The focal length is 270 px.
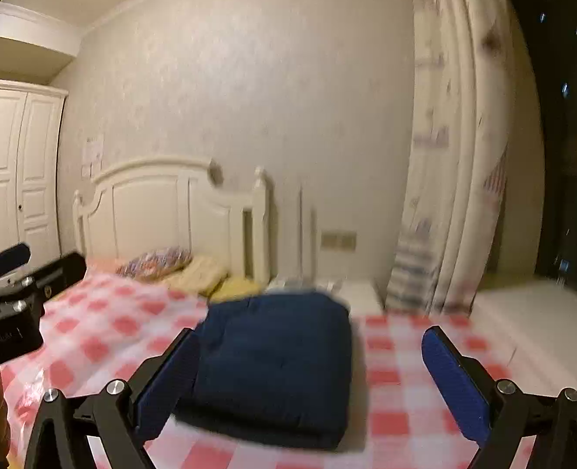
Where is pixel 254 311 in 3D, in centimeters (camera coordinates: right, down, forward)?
(-6.1, 13.5, 45.8)

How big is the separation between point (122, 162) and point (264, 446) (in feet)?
5.60

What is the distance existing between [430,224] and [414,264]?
172mm

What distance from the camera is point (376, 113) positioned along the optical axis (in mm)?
1209

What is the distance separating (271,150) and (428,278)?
958mm

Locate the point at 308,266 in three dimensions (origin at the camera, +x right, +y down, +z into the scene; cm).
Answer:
(10.5, 16.6, 137.8)

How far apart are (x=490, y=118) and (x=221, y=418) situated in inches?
31.76

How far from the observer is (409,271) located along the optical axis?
0.97 m

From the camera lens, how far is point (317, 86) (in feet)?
4.07

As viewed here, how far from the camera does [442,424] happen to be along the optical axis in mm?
264

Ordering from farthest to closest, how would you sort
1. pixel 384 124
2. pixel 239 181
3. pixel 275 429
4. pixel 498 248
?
pixel 239 181, pixel 384 124, pixel 498 248, pixel 275 429

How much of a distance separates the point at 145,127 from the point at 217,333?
1.58 metres

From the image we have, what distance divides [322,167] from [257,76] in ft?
2.08

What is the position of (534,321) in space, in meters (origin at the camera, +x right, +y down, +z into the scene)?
(0.551, 0.185, 0.389)

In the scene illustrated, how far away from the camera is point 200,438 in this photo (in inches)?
10.82

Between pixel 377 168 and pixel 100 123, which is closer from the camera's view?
pixel 377 168

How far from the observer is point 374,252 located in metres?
1.31

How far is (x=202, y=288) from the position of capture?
3.732 feet

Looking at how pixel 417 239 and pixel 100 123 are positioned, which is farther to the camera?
pixel 100 123

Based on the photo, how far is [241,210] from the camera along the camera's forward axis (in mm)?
1347

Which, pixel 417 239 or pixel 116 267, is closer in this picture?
pixel 417 239

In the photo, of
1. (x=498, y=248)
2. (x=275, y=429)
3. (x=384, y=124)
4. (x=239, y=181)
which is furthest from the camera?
(x=239, y=181)

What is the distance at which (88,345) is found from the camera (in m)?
0.41
